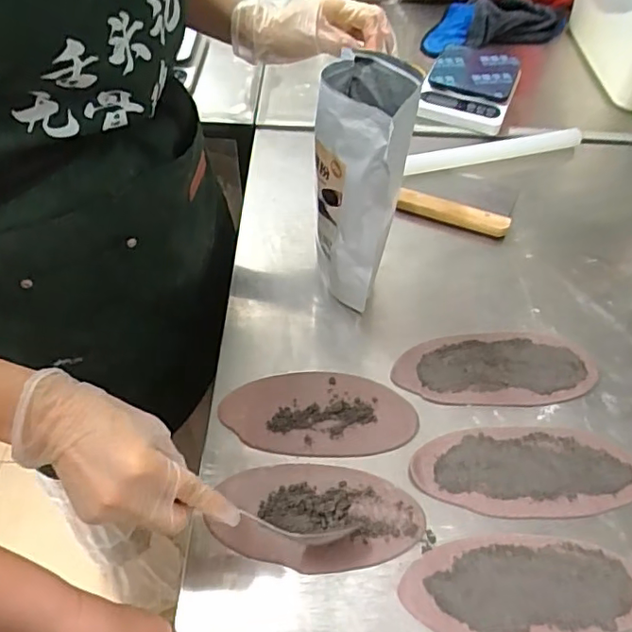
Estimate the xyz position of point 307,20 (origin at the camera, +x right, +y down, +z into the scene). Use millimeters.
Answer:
(-8, -274, 528)

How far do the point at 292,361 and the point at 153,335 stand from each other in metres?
0.162

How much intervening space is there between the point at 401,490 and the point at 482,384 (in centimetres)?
14.4

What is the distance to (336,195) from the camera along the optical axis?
54.3cm

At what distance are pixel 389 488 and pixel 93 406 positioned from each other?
0.268 metres

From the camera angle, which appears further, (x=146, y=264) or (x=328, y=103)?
(x=146, y=264)

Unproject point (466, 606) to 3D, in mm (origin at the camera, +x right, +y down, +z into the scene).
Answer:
(122, 235, 455)

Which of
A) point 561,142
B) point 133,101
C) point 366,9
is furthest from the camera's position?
point 561,142

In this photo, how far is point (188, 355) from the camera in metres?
0.705

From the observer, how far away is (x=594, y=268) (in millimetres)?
671

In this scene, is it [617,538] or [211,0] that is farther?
[211,0]

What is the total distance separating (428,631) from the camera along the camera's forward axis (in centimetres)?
44.5

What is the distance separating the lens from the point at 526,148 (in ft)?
2.580

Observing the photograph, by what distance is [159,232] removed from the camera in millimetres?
546

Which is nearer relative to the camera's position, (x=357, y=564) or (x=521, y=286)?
(x=357, y=564)

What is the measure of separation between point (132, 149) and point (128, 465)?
0.285 meters

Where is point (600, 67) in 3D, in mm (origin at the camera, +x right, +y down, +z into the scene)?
(424, -370, 848)

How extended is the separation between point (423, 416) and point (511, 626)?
0.629 feet

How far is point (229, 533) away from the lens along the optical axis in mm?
482

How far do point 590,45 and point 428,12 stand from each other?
297 mm

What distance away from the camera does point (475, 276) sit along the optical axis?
0.669m

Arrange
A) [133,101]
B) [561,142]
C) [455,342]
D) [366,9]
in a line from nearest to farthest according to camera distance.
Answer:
[133,101], [366,9], [455,342], [561,142]

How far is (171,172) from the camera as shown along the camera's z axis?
53.6 cm
